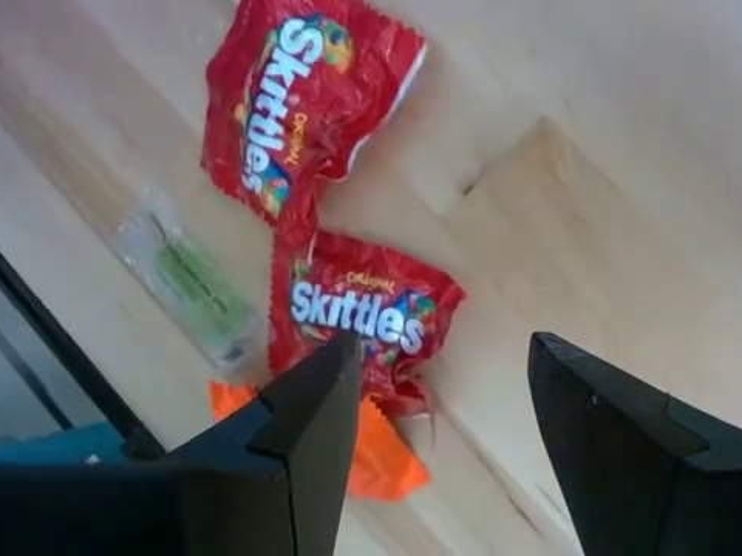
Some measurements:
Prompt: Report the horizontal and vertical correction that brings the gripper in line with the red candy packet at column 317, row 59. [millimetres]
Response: 38 to the left, 64 up

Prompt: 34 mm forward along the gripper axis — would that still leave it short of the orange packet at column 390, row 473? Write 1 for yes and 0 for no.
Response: 1

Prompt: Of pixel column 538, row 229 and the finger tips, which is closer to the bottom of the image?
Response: the finger tips

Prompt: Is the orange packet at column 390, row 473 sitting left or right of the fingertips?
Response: left

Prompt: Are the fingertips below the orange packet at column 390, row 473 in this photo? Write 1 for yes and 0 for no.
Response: 0

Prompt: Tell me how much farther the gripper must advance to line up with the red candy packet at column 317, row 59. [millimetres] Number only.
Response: 67

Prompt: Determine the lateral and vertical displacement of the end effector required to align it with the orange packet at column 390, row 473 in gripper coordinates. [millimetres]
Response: 18 to the left, 74 down

